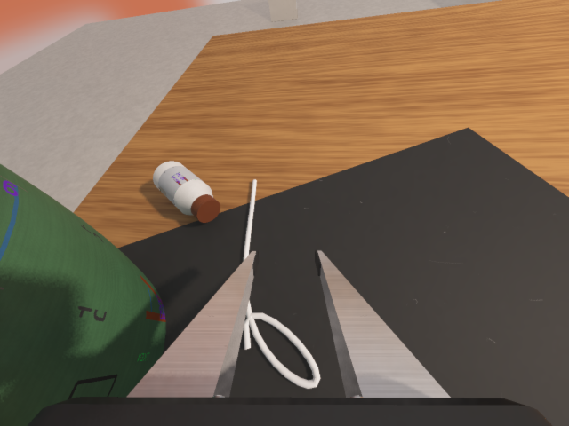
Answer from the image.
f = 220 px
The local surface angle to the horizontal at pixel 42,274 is 87°.
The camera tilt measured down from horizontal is 55°.
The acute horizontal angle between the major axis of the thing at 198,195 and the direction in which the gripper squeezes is 43°.
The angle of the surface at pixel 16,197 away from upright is 0°.
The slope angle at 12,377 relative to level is 87°.
